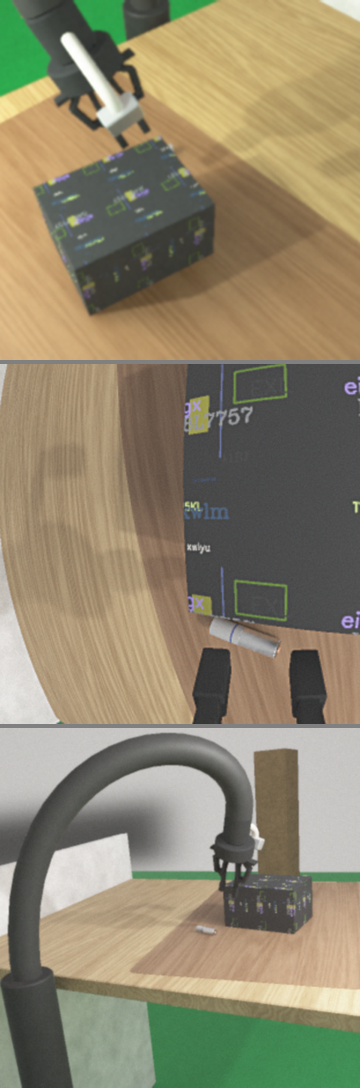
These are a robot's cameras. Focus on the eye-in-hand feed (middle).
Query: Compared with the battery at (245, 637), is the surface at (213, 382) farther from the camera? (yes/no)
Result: no
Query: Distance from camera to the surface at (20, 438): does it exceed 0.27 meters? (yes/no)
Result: yes
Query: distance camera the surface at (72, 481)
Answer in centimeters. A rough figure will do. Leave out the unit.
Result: 29
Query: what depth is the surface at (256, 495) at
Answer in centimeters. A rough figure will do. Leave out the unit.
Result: 8
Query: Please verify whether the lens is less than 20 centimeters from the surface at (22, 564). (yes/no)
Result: no
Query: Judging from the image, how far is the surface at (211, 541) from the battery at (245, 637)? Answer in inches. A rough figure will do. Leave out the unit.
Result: 5
